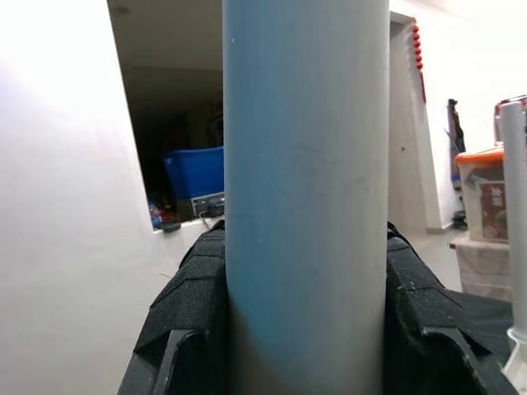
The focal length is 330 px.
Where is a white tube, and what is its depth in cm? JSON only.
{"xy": [306, 61], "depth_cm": 5.8}
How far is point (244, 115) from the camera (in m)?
0.063
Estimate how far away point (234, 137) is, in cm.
6.5
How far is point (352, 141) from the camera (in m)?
0.060
